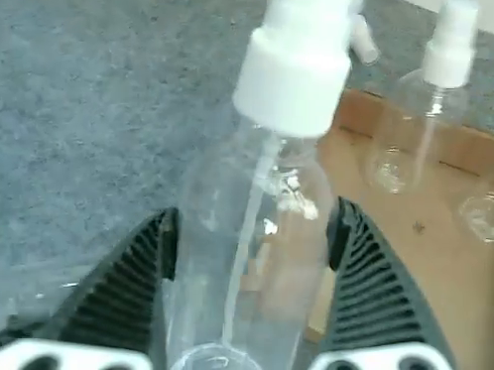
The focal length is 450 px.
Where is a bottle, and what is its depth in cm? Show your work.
Location: (427, 102)
Edge pixels: (400, 79), (463, 116)
Apparent size = √((463 - 400)² + (116 - 79)²) = 73 px
True size ≈ 3.9 cm
Depth = focal length · true size / apparent size = 450 · 3.9 / 73 = 24.0 cm
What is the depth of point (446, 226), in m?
0.29
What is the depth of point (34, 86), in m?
0.36
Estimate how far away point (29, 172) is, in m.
0.31
